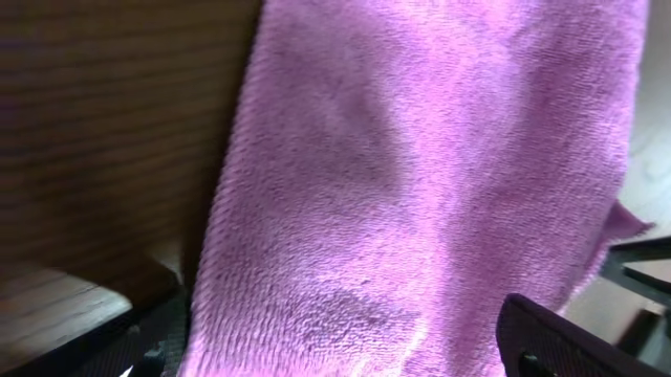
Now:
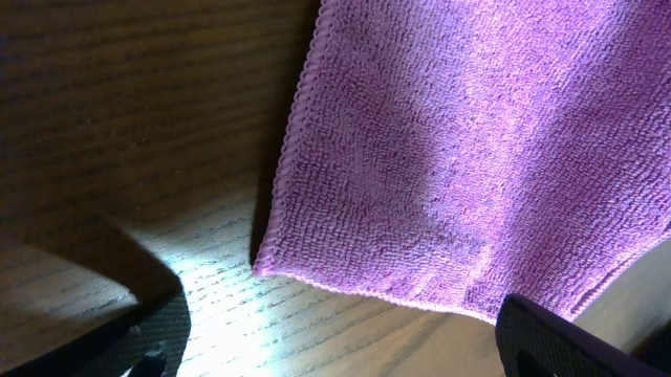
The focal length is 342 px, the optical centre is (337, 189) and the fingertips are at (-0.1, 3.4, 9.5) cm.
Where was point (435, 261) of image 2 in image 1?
[367, 347]
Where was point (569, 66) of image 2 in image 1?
[479, 150]
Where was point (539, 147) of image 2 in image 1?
[461, 221]
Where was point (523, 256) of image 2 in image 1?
[456, 324]
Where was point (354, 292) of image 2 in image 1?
out of view
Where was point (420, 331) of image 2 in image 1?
out of view
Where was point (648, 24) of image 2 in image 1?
[537, 119]
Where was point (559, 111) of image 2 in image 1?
[475, 189]
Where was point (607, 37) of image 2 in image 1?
[508, 126]
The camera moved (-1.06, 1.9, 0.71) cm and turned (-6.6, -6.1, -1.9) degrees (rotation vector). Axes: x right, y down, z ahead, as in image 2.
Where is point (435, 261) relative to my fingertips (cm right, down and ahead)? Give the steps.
In image 1: (367, 347)
Lens distortion: small
With the camera's turn undone = (367, 347) rotated by (6.6, 6.1, 1.9) degrees = (398, 305)
Parallax in y = 305 − 261 = 44 px
Pixels from centre = 305 − 189 = 116 px
Depth = (focal length × move down − pixels from centre × move ahead) / parallax = (342 × 1.9 − 116 × 0.71) / 44 = (649.8 − 82.36) / 44 = 567.44 / 44 = 12.9 cm
Right of the camera = (x − centre x) × depth / focal length = (435 − 337) × 12.9 / 342 = 3.7 cm
Down from the camera = (y − centre y) × depth / focal length = (261 − 189) × 12.9 / 342 = 2.7 cm
Offset = (right, down, depth) − fingertips = (3.7, 2.7, 12.9) − (-0.1, 3.4, 9.5) = (3.8, -0.7, 3.4) cm
Is that point where the fingertips would close? no
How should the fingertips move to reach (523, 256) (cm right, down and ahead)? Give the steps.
In image 1: (456, 324)
Lens distortion: small
With the camera's turn undone = (456, 324) rotated by (6.6, 6.1, 1.9) degrees = (489, 289)
Parallax in x = 489 − 523 = -34 px
Pixels from centre = 489 − 337 = 152 px
Depth = (focal length × move right − pixels from centre × move ahead) / parallax = (342 × (-1.06) − 152 × 0.71) / (-34) = (-362.52 − 107.92) / (-34) = -470.44 / (-34) = 13.8 cm
Right of the camera = (x − centre x) × depth / focal length = (523 − 337) × 13.8 / 342 = 7.5 cm
Down from the camera = (y − centre y) × depth / focal length = (256 − 189) × 13.8 / 342 = 2.7 cm
Offset = (right, down, depth) − fingertips = (7.5, 2.7, 13.8) − (-0.1, 3.4, 9.5) = (7.6, -0.7, 4.3) cm
Is that point where the fingertips would close? no
